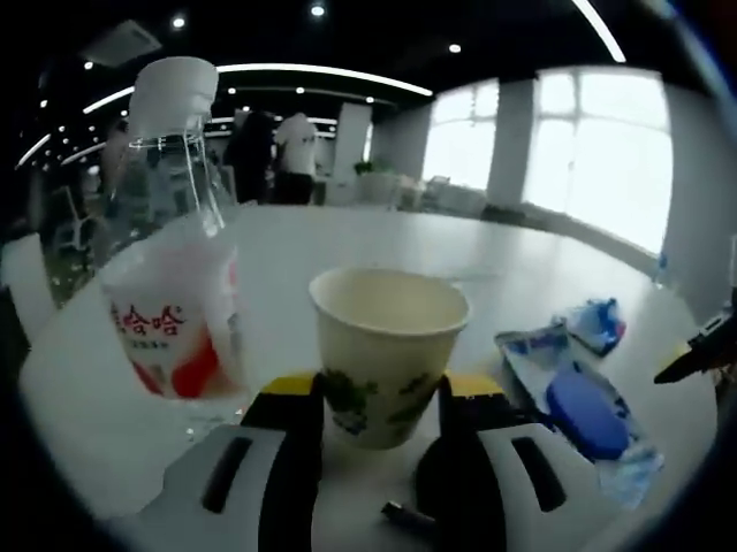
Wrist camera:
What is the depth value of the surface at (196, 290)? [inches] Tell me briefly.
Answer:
2.2 inches, roughly.
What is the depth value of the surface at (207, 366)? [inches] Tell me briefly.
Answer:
2.4 inches, roughly.
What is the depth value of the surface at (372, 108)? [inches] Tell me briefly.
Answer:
192.4 inches, roughly.
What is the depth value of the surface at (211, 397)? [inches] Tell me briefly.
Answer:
2.5 inches, roughly.
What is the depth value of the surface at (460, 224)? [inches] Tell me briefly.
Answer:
34.9 inches, roughly.
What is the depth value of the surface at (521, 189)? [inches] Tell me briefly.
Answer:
92.9 inches, roughly.
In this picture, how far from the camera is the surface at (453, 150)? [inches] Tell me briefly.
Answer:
It's 137.6 inches away.
